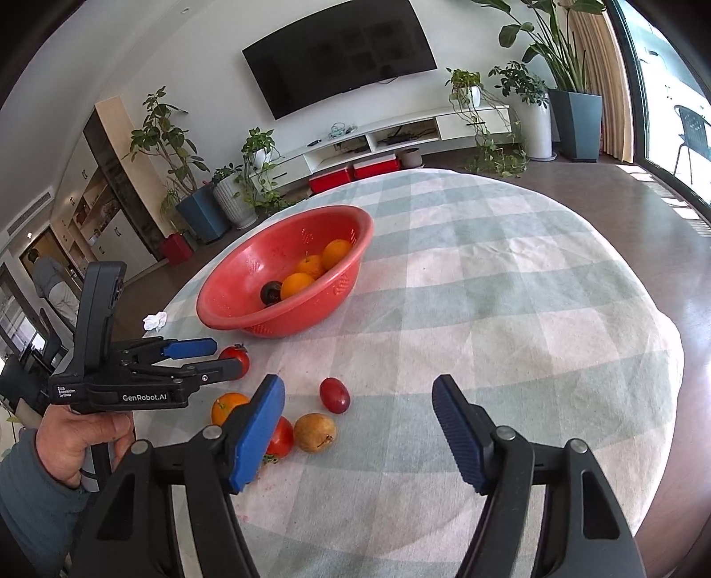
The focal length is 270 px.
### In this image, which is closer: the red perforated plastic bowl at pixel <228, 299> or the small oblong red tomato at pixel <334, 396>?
small oblong red tomato

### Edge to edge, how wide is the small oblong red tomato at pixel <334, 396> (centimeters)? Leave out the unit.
1.9

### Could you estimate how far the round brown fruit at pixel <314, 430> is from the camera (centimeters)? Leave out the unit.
15.1

